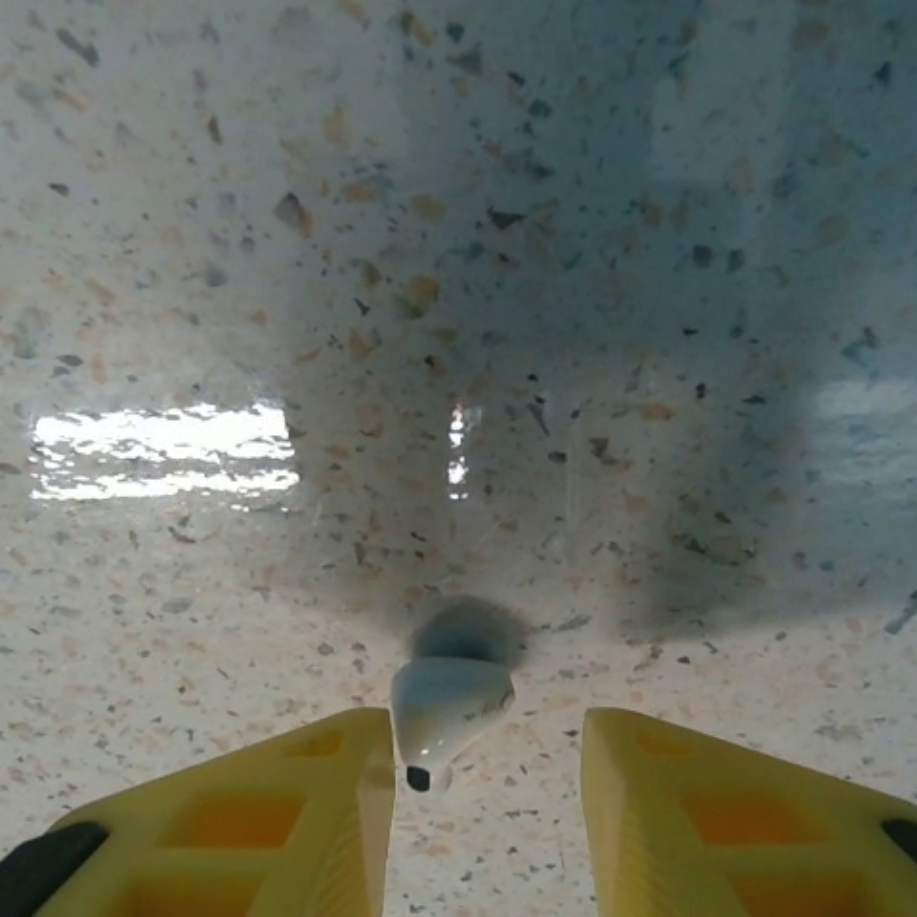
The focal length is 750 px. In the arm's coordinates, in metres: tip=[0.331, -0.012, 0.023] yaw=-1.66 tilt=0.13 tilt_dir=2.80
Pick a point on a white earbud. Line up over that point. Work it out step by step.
White earbud: at (447, 698)
Where the gripper would land: (486, 715)
Gap right in the image: about -0.004 m
Gap up in the image: about 0.004 m
Image right, in the arm's axes = (cos(yaw), sin(yaw)) = (cos(-1.66), sin(-1.66)) = (-0.089, -0.996)
Image up, in the arm's axes = (-sin(yaw), cos(yaw)) = (0.996, -0.089)
Move = gap right * image right + gap up * image up = -0.004 * (-0.089, -0.996) + 0.004 * (0.996, -0.089) = (0.004, 0.004) m
Goal = tip + move = (0.331, -0.012) + (0.004, 0.004) = (0.335, -0.008) m
Length of the move = sqrt(0.004^2 + 0.004^2) = 0.006 m
Lined up before moving (within 0.02 m)? 0.006 < 0.02, so yes
